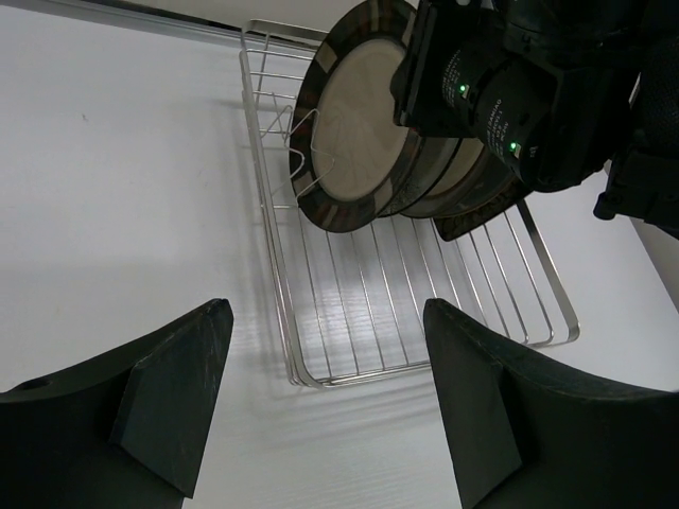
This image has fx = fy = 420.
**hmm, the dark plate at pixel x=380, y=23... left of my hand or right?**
Right

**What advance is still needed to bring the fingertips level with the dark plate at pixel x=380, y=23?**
33.4 cm

